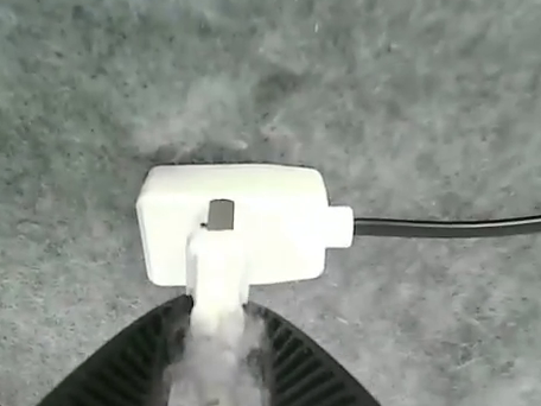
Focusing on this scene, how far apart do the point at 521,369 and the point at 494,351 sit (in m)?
0.012

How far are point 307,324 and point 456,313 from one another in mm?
47

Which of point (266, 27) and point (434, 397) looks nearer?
point (266, 27)

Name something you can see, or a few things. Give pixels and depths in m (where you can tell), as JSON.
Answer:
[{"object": "white two-prong plug", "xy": [217, 291], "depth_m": 0.115}, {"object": "black cable", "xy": [481, 226]}, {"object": "white outlet socket", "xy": [261, 233], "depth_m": 0.138}]

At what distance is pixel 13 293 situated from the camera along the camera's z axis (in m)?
0.186

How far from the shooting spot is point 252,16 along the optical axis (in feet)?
0.422

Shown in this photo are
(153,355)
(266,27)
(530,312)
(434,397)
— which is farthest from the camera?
(434,397)

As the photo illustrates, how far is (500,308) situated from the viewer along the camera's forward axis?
16.5 cm

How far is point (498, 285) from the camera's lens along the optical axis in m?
0.161

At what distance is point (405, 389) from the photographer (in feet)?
0.619

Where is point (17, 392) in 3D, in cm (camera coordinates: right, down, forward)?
(-10.5, 7.8, 21.6)

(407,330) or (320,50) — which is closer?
(320,50)

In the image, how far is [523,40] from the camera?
0.412ft

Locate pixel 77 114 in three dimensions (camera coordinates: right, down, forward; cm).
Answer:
(-5.3, -2.4, 14.7)

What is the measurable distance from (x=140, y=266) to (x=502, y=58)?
119mm

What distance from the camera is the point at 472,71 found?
13.0 cm

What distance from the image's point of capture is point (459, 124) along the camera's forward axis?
0.449 ft

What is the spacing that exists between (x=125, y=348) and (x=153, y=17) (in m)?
0.078
